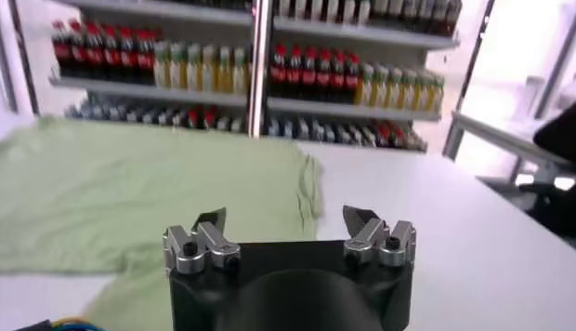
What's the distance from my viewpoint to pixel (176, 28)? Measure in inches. That's 46.0 in.
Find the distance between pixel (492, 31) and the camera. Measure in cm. I'd say 203.3 cm.
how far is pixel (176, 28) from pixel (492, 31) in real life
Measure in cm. Around 202.4 cm, point to point.
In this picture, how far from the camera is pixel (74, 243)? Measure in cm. Close to 30.1 cm.
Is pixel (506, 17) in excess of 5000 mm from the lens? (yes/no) No.
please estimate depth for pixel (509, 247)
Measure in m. Approximately 0.379 m.
